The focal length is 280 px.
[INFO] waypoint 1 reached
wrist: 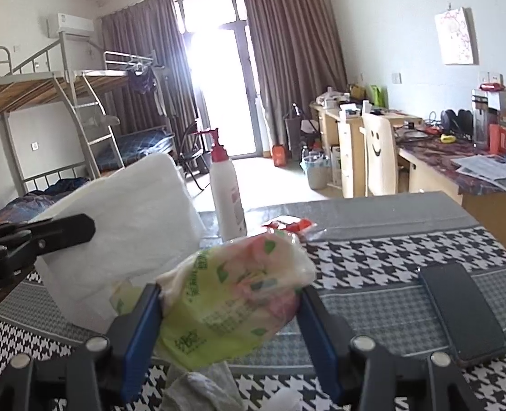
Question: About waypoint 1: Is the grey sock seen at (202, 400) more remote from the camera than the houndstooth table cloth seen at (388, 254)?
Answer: no

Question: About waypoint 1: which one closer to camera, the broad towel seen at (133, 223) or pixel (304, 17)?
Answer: the broad towel seen at (133, 223)

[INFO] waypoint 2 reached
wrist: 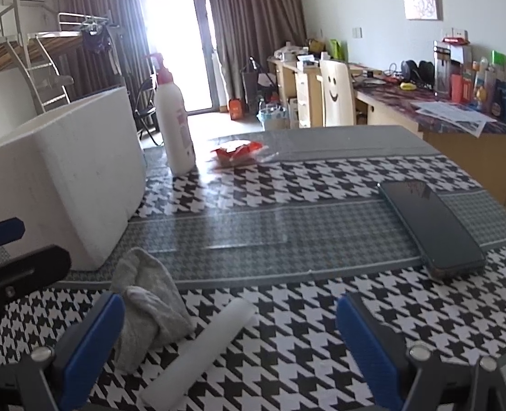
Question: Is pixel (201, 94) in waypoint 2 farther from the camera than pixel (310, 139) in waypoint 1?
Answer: yes

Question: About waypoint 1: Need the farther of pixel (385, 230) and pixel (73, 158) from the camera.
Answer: pixel (73, 158)

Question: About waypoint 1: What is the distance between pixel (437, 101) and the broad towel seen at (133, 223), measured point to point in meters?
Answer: 1.85 m

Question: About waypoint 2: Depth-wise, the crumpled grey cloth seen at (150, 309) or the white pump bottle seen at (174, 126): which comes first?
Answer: the crumpled grey cloth

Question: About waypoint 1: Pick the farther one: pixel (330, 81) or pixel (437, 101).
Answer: pixel (330, 81)

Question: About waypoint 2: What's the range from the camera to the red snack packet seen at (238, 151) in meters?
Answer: 0.43 m

